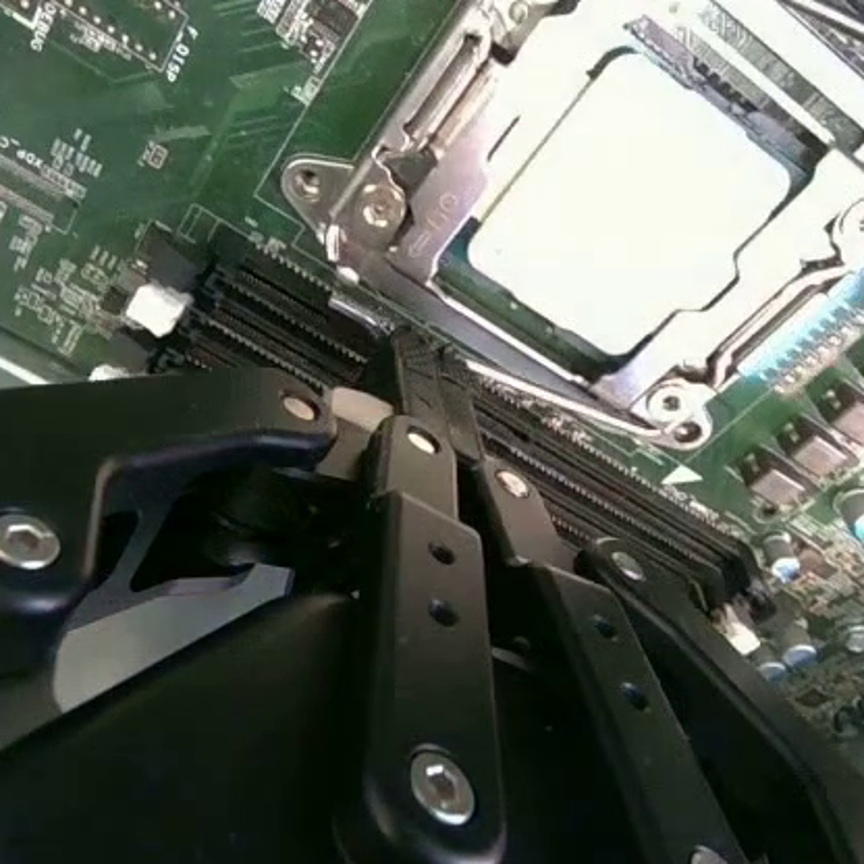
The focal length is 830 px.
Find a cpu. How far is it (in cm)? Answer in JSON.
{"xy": [632, 196], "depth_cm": 13.7}
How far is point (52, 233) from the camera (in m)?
0.157
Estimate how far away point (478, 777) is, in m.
0.065
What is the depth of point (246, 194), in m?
0.150
